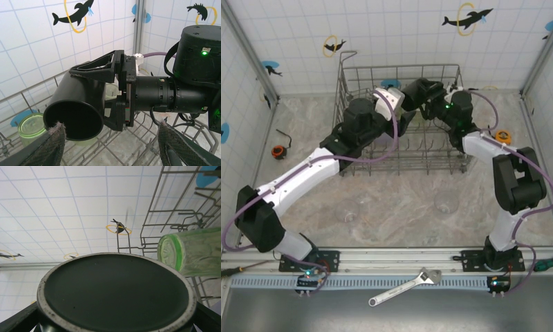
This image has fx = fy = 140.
Need the left-right offset of the black mug at x=80, y=100 wrt the fingertips.
Options: 3.7 centimetres to the right | 3.7 centimetres to the left
Answer: 3.7 centimetres to the left
Along the approach vector, what's the offset from the TCP to the black mug at x=80, y=100?
Options: 6.2 centimetres | 11.9 centimetres | 22.6 centimetres
Answer: 6.2 centimetres
